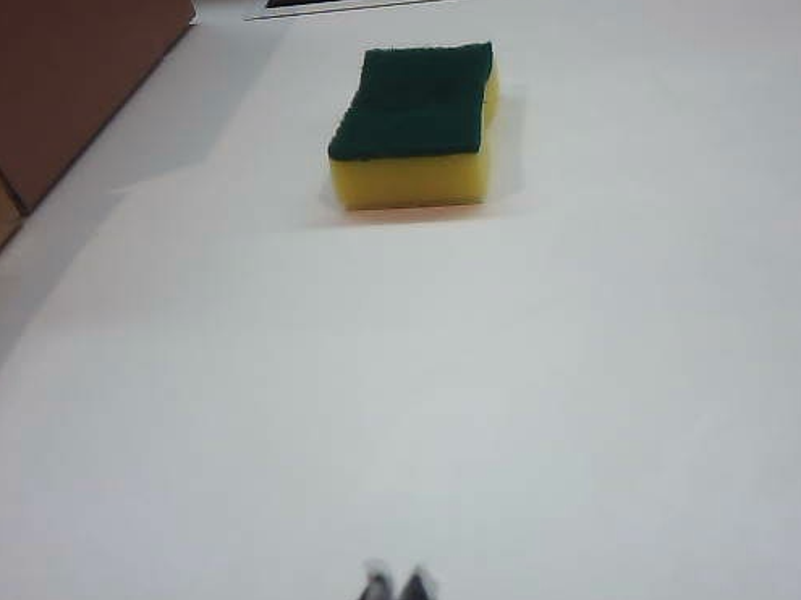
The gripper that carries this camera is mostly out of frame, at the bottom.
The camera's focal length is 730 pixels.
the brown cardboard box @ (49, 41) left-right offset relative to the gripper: left 8.7 inches
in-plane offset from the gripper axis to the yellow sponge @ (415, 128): left 0.9 inches, then down 1.2 inches
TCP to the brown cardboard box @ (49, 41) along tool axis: 13.3 inches
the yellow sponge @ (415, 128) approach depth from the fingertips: 10.5 inches
